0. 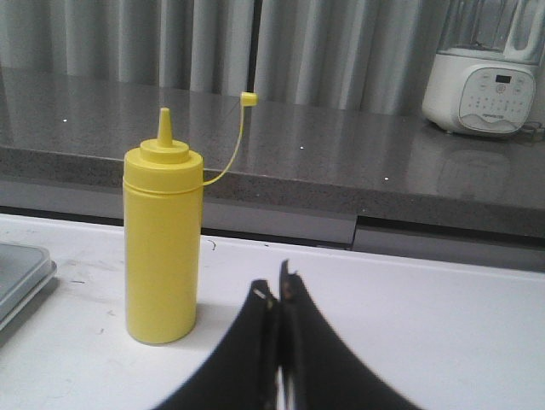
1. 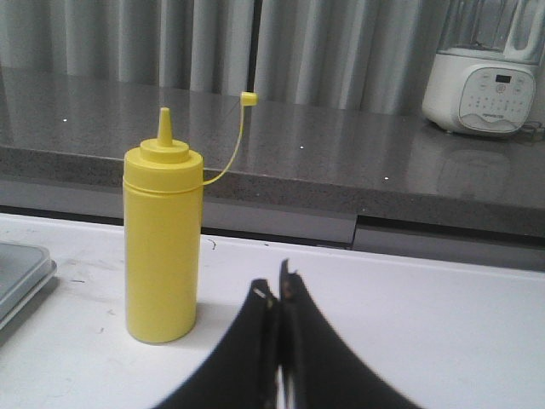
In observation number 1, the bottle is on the left.
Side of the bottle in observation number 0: left.
